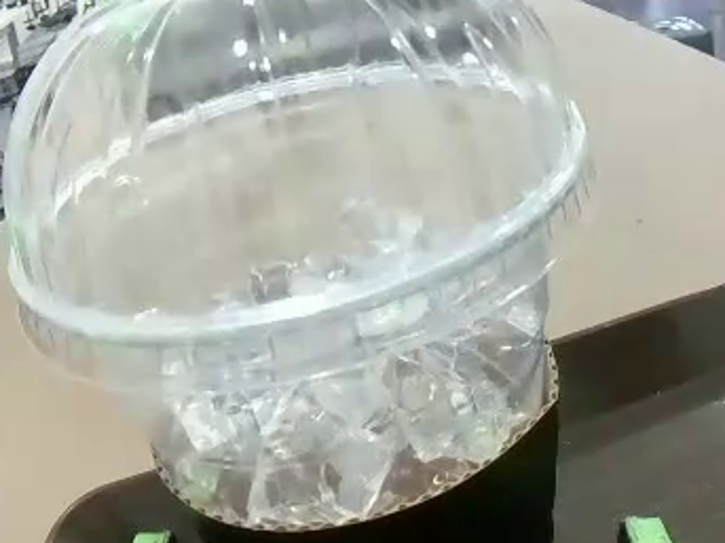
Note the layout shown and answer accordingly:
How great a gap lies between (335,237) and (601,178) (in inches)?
14.42

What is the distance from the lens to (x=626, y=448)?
0.245 m

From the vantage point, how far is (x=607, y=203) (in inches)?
15.69

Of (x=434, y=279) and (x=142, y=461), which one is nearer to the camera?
(x=434, y=279)

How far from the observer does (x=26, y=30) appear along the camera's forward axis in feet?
8.079

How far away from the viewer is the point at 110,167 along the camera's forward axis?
0.094 m

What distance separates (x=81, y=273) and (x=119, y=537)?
18.1cm

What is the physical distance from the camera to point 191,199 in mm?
92

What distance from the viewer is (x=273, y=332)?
8.2 cm

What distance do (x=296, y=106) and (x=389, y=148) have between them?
13 mm

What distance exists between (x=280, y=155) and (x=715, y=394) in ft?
0.731

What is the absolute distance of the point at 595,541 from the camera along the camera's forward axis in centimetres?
21.5

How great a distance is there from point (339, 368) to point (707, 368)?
0.224m

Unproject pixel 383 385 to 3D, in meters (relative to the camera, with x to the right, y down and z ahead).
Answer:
(0.002, 0.014, 0.093)

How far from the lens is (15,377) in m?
0.367

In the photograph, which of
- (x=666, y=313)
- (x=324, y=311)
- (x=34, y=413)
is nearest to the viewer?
(x=324, y=311)

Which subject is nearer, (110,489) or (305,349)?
(305,349)

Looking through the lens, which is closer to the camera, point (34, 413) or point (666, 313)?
point (666, 313)

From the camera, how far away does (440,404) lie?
0.328 ft

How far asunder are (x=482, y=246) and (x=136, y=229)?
42 millimetres

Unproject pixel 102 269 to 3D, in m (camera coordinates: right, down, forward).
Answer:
(-0.032, 0.000, 0.089)

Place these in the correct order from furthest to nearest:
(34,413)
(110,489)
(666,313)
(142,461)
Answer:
(34,413) → (142,461) → (666,313) → (110,489)

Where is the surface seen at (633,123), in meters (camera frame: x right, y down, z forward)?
(0.180, -0.102, 0.486)
